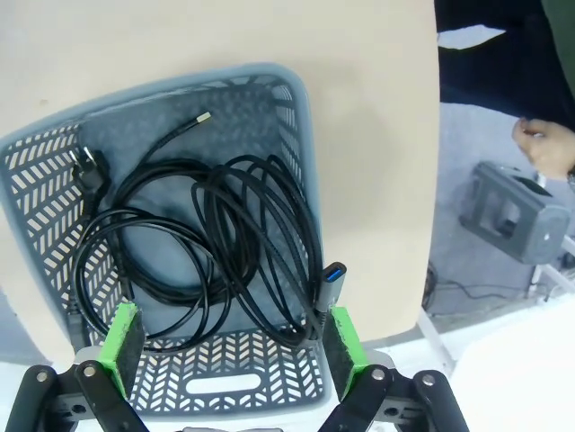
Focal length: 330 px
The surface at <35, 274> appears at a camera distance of 19.9 cm.
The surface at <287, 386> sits 31.3 cm from the camera.
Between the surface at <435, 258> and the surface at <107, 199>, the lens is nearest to the surface at <107, 199>.
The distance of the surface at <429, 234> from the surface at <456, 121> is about 104.1 cm.
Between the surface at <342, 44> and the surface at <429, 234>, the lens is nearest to the surface at <342, 44>.
